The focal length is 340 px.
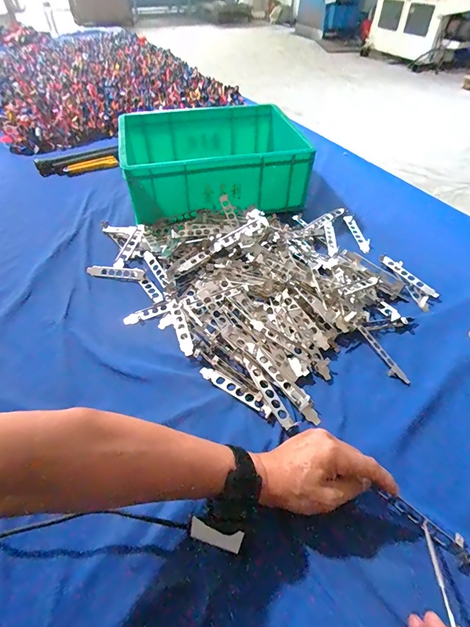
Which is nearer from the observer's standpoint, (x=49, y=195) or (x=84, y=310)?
(x=84, y=310)

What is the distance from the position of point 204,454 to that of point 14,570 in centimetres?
22.7

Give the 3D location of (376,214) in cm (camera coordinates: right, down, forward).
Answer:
(34.6, -24.3, 83.2)

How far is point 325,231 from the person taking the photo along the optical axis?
0.746 m

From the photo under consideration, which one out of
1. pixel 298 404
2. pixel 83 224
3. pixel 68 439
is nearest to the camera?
pixel 68 439

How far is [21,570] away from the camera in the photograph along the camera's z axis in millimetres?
354

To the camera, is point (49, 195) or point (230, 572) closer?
point (230, 572)

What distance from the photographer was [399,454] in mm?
433

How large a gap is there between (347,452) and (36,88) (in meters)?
1.742

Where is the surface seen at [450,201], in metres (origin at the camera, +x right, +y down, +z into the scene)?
(1.510, -0.793, 2.385)

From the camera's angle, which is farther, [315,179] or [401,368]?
[315,179]

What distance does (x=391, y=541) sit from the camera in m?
0.365

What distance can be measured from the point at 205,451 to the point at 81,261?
0.494 meters

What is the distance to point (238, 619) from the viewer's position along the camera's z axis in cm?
33.8

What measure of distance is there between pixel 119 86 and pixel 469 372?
165.2 centimetres

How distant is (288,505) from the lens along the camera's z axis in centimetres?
35.3

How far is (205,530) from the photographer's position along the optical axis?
1.136 ft

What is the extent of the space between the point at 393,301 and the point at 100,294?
0.525 metres

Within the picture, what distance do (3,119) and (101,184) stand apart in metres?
0.584

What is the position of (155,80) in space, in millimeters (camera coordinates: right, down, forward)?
(-354, -1043, 1487)

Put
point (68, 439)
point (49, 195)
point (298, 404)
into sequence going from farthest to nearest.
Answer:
point (49, 195) > point (298, 404) > point (68, 439)

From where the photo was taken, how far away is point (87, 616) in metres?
0.339

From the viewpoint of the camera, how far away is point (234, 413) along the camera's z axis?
470mm
